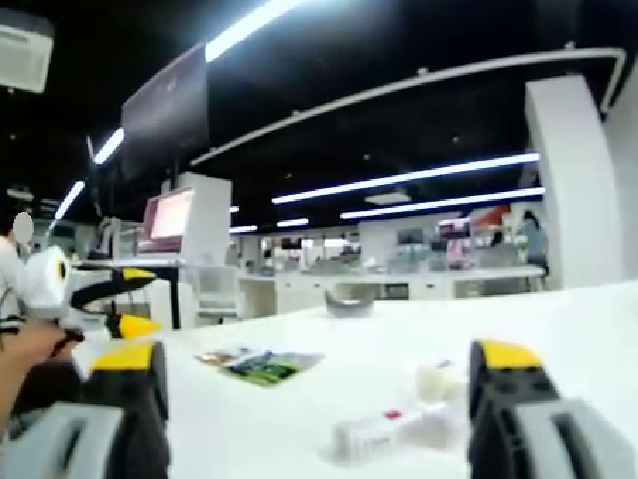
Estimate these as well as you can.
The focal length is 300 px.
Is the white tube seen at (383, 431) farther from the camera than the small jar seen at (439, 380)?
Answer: no
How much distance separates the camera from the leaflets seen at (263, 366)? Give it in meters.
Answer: approximately 0.448 m
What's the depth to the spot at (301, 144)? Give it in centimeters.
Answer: approximately 431.3 cm
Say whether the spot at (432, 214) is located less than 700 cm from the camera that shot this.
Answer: yes
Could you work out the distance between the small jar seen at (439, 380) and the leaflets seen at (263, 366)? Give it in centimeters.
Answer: approximately 28.2 cm
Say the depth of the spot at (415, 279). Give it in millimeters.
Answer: approximately 2530 mm
